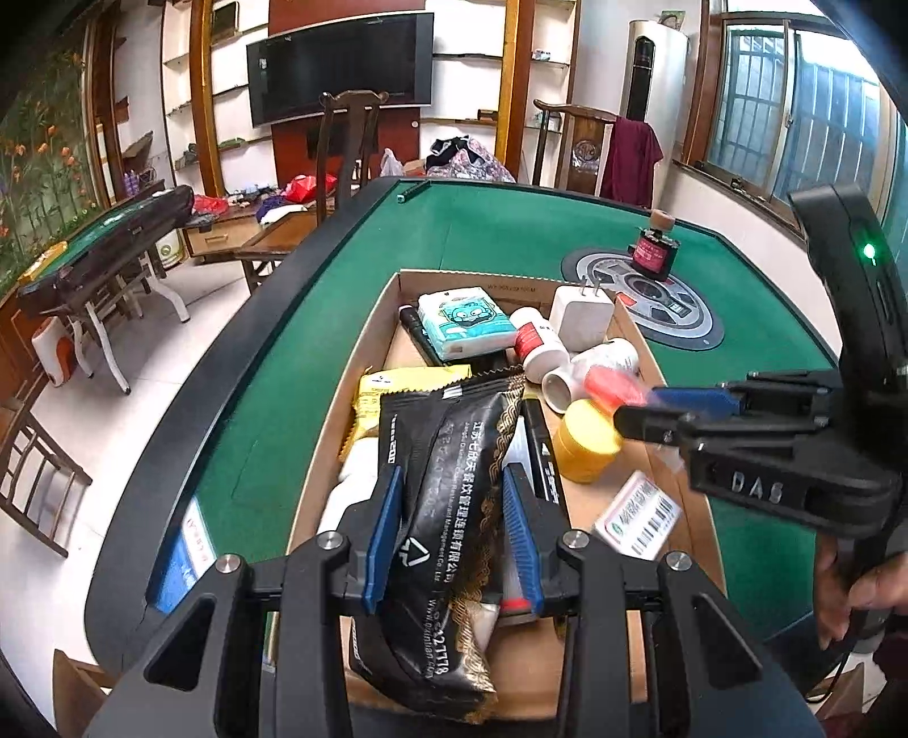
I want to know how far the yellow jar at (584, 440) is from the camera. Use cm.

About 17.6 cm.

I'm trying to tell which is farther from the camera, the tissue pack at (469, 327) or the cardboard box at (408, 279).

The cardboard box is the farther one.

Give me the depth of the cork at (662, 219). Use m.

Maybe 0.348 m.

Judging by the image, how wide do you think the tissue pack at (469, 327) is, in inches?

roughly 2.4 in

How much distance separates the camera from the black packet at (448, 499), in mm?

About 104 mm.

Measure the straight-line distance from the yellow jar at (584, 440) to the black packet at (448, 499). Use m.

Roughly 0.102 m in a straight line.

